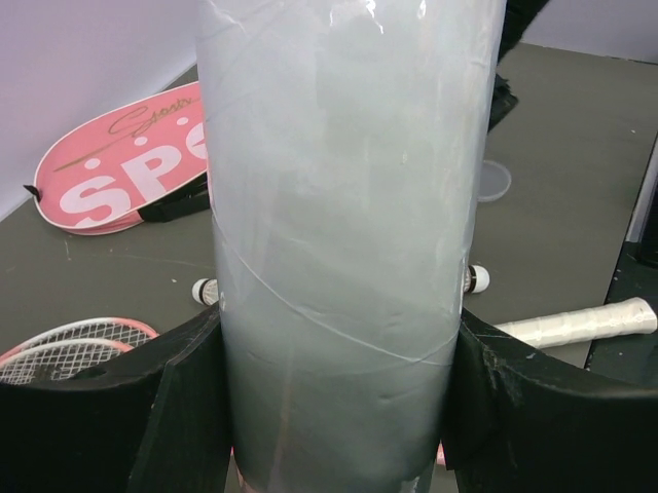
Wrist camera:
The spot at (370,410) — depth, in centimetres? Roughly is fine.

About 9 cm

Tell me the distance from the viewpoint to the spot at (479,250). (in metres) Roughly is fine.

About 0.42 m

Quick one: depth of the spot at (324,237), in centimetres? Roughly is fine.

About 7 cm

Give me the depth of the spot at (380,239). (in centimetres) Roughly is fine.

About 7 cm

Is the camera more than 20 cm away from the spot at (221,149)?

No

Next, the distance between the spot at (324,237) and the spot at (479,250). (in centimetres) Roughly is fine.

About 38 cm

